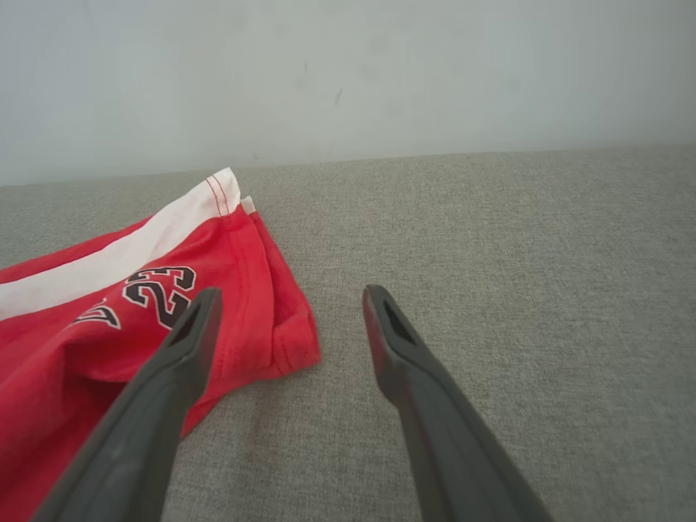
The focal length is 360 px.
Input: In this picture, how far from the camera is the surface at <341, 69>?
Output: around 36.1 cm
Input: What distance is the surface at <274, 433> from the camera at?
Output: around 13.4 cm
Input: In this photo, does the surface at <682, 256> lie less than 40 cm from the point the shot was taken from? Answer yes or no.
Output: yes
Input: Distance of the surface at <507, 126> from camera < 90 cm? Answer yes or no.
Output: yes
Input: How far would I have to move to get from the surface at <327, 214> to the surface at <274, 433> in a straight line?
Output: around 13.6 cm
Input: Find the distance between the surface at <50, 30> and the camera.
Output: around 32.2 cm
